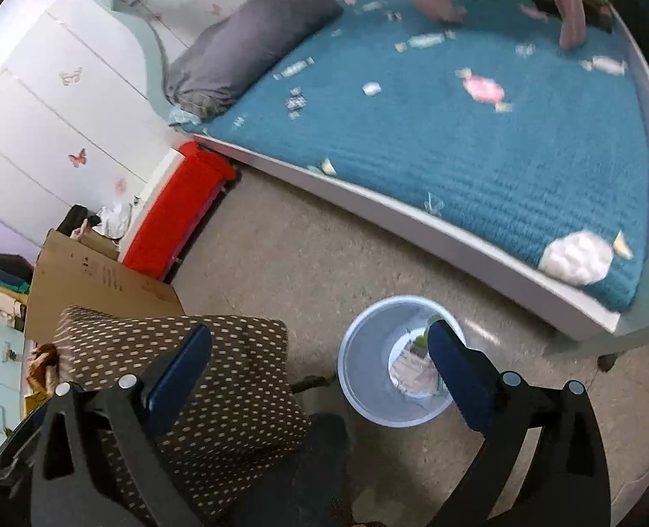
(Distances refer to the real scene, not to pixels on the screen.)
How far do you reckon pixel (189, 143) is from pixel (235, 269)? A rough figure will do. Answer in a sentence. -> The actual distance between pixel (189, 143) and pixel (235, 269) is close to 81 centimeters.
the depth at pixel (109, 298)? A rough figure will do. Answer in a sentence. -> Seen from the camera, pixel (109, 298) lies at a depth of 88 centimeters.
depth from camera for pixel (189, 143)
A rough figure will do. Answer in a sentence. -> The estimated depth of pixel (189, 143) from the camera is 128 centimeters.
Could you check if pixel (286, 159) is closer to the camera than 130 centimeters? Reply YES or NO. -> YES.
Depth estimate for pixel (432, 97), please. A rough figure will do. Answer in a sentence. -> Pixel (432, 97) sits 41 centimeters from the camera.
